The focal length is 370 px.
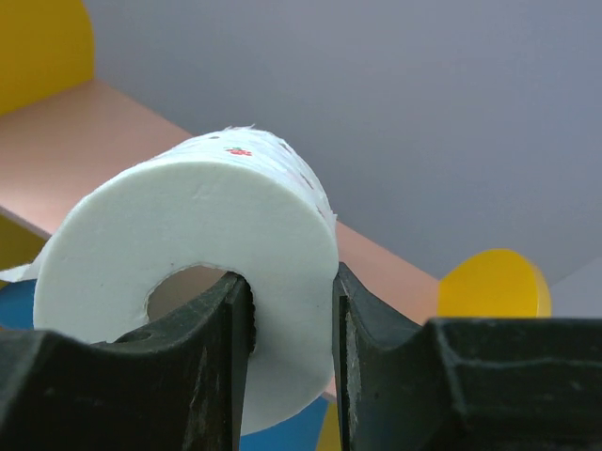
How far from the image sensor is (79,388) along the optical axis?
3.5cm

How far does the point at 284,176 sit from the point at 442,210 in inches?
19.07

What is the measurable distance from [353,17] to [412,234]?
1.096ft

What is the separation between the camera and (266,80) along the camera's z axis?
53.0 centimetres

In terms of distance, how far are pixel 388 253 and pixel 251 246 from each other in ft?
1.17

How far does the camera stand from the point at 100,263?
0.384ft

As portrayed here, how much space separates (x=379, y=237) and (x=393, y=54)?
29.4cm

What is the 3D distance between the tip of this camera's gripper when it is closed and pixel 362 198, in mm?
461

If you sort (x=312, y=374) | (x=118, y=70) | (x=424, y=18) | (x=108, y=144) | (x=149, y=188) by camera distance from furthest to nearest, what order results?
(x=118, y=70), (x=424, y=18), (x=108, y=144), (x=312, y=374), (x=149, y=188)

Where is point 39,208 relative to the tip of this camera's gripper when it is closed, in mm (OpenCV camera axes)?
(-224, -29, 160)

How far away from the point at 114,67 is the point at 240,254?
62.2 cm

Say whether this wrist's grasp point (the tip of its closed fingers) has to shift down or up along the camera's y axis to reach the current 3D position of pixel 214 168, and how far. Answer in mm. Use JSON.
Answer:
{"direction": "up", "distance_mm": 33}

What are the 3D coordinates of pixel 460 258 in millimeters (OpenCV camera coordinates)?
(248, 59, 601)

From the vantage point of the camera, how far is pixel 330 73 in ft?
1.62

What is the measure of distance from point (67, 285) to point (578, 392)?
13.4 cm

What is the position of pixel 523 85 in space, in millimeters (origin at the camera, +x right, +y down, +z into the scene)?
(251, -161, 427)

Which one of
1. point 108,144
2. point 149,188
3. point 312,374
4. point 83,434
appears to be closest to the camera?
point 83,434

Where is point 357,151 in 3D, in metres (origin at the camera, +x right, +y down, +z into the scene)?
(0.074, -0.106, 0.552)

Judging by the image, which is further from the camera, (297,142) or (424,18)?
(297,142)

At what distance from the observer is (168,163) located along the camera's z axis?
4.32 inches

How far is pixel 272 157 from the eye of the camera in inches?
5.67

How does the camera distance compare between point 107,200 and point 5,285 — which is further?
point 5,285

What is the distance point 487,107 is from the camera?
455 millimetres

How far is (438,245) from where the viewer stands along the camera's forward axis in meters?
0.60

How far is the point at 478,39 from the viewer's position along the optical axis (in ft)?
1.36

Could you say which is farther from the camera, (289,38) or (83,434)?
(289,38)

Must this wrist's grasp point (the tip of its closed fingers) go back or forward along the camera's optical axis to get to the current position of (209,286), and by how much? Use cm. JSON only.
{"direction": "back", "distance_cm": 2.3}
